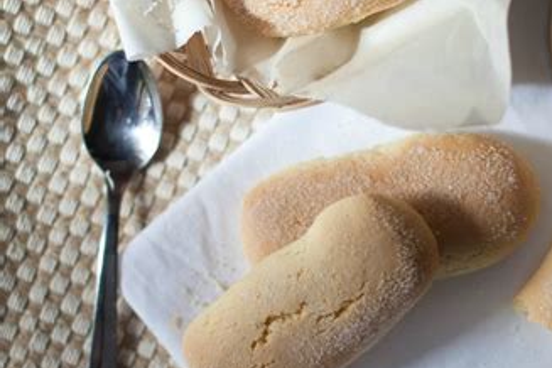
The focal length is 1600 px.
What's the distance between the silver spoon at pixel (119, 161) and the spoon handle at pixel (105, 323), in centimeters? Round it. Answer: I get 6 centimeters.
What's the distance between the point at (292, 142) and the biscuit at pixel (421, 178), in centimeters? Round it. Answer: I get 5 centimeters.
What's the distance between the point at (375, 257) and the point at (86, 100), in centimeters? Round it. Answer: I get 13 centimeters.
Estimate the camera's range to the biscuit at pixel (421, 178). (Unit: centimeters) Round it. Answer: Close to 56 centimeters.
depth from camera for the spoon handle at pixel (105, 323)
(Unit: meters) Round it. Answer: Approximately 0.59 meters.
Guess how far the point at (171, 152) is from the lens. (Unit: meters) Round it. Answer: Somewhere near 0.60 meters.
